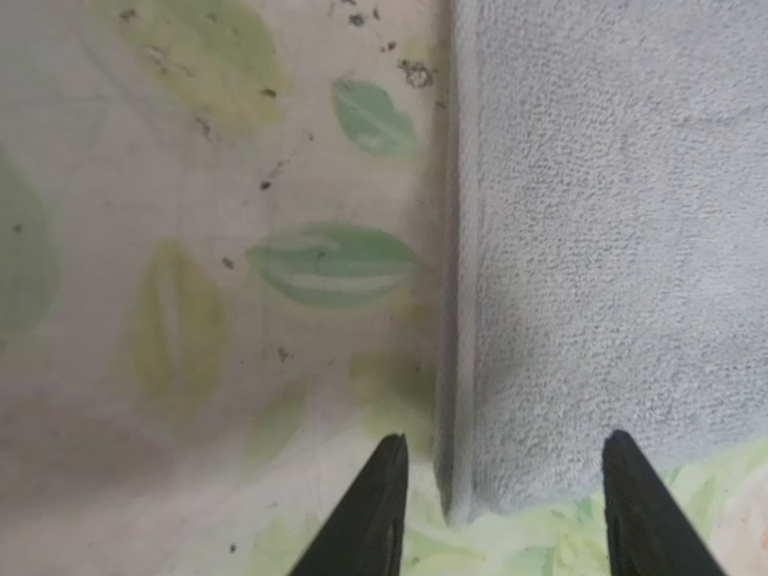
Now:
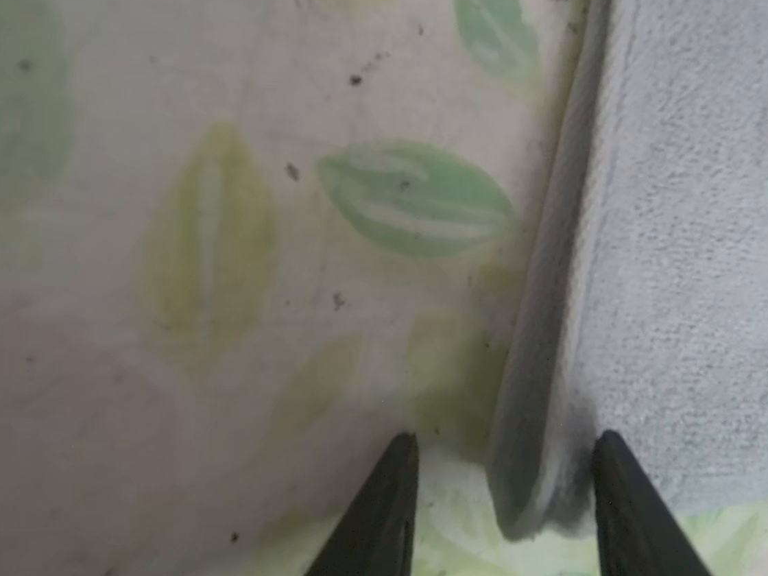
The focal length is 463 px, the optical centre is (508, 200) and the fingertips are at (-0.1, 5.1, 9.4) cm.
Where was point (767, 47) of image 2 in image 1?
[614, 87]
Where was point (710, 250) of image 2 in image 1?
[599, 260]
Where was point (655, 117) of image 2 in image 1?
[521, 164]
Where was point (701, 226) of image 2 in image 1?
[586, 242]
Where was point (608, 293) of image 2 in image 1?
[502, 314]
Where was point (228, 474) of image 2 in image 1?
[219, 499]
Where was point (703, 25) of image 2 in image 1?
[547, 84]
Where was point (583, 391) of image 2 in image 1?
[494, 399]
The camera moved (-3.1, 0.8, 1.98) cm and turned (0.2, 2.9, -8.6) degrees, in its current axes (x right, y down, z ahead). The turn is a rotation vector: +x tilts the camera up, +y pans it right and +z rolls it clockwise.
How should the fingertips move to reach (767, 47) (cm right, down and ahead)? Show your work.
Same point in image 1: (614, 87)
Lens distortion: small
Corrected for the turn = (614, 87) rotated by (-0.2, -2.9, 8.6) degrees = (605, 105)
Disparity in x = 605 - 767 = -162 px
Pixels from centre = 605 - 508 = 97 px
Depth = (focal length · move right - pixels from centre · move ahead) / disparity = (463 · (-3.1) - 97 · 1.98) / (-162) = (-1435.3 - 192.06) / (-162) = -1627.36 / (-162) = 10.0 cm
Right of the camera ≈ 5.6 cm
Down from the camera ≈ -3.1 cm
Offset = (right, down, depth) - fingertips = (5.6, -3.1, 10.0) - (-0.1, 5.1, 9.4) = (5.7, -8.2, 0.6) cm
Would the fingertips close on that exact spot? no
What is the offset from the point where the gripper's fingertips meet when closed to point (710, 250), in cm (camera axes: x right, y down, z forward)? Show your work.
Same point in image 1: (599, 260)
Lens distortion: small
Corrected for the turn = (599, 260) rotated by (-0.2, -2.9, 8.6) degrees = (565, 272)
Disparity in x = 565 - 710 = -145 px
Pixels from centre = 565 - 508 = 57 px
Depth = (focal length · move right - pixels from centre · move ahead) / disparity = (463 · (-3.1) - 57 · 1.98) / (-145) = (-1435.3 - 112.86) / (-145) = -1548.16 / (-145) = 10.7 cm
Right of the camera = (x - centre x) · depth / focal length = (710 - 508) · 10.7 / 463 = 4.7 cm
Down from the camera = (y - centre y) · depth / focal length = (250 - 200) · 10.7 / 463 = 1.2 cm
Offset = (right, down, depth) - fingertips = (4.7, 1.2, 10.7) - (-0.1, 5.1, 9.4) = (4.8, -3.9, 1.3) cm
Would the fingertips close on that exact spot? no
